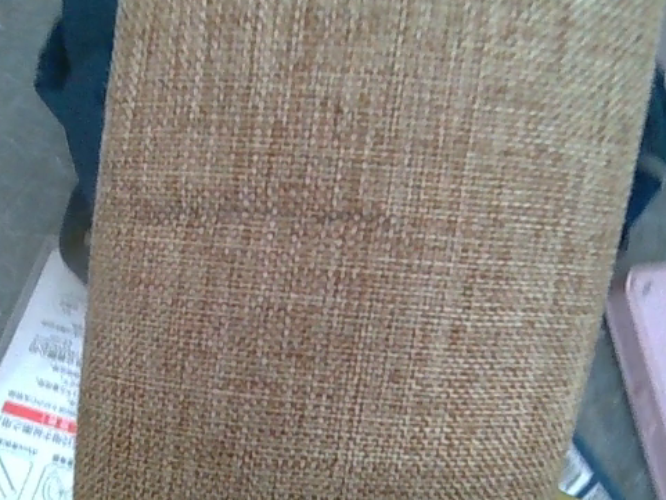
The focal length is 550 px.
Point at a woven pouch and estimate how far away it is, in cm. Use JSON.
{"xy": [362, 317], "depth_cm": 5.9}
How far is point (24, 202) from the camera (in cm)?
31.6
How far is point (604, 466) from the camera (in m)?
0.378
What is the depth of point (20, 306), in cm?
30.0
